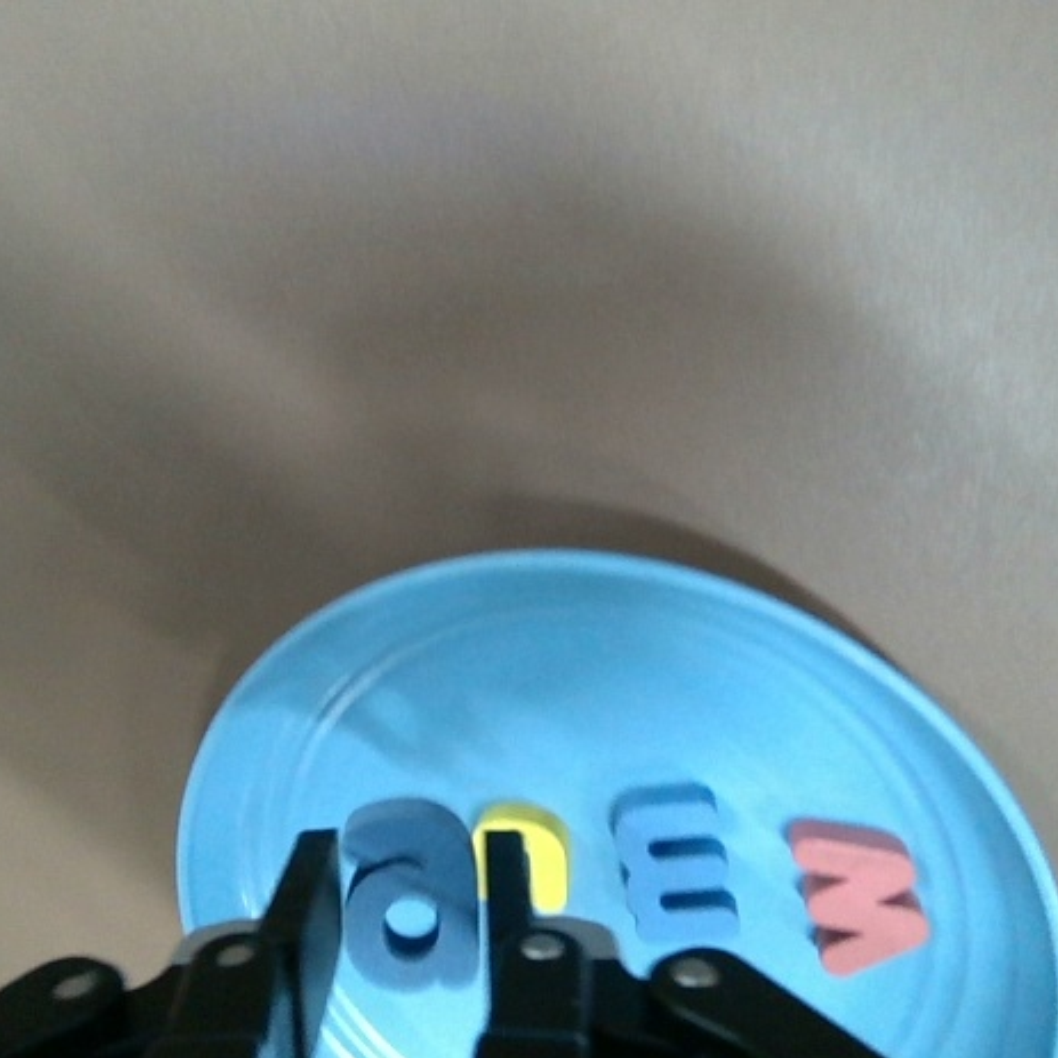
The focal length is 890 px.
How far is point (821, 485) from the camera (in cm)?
17.6
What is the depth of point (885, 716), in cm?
17.1
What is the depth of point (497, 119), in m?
0.173
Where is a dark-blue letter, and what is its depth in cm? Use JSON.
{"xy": [410, 896], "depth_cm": 14.5}
